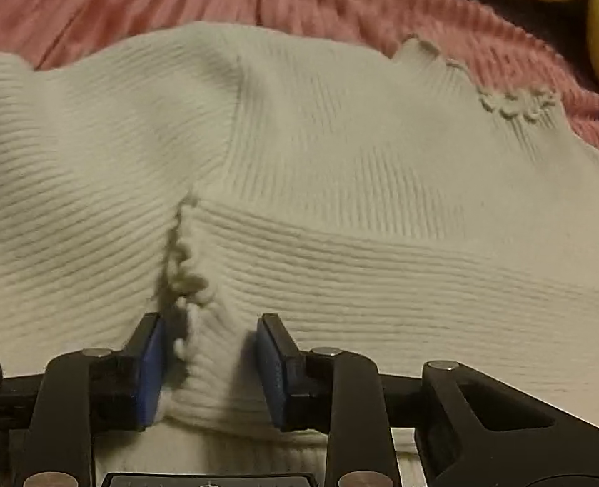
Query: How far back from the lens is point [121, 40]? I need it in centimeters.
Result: Around 22.0 centimetres.
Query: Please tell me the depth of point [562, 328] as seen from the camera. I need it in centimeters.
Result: Maybe 20.7 centimetres.
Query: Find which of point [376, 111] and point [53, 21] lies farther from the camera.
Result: The farther one is point [376, 111].
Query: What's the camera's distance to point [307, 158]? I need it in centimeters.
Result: Somewhere near 20.7 centimetres.
